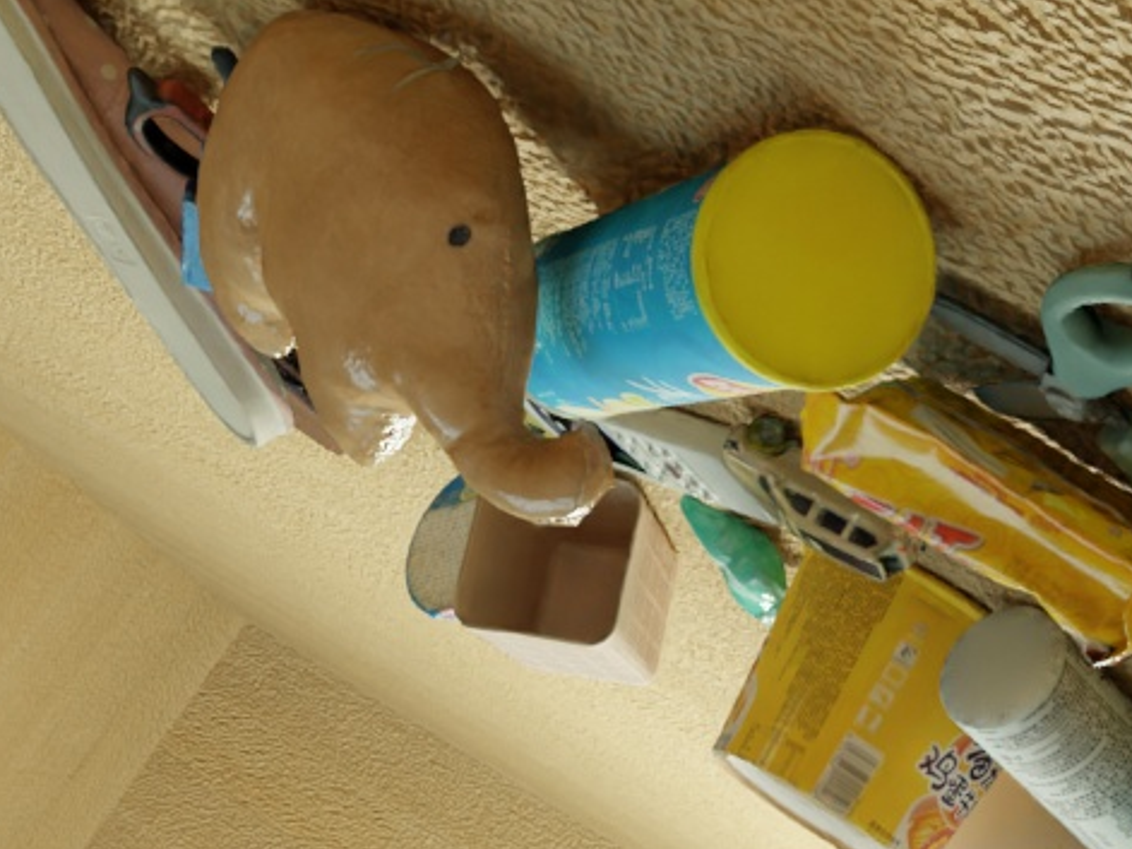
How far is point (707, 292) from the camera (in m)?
0.657
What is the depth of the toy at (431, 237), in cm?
72.6
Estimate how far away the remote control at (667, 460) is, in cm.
99.3
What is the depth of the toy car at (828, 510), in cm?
87.7
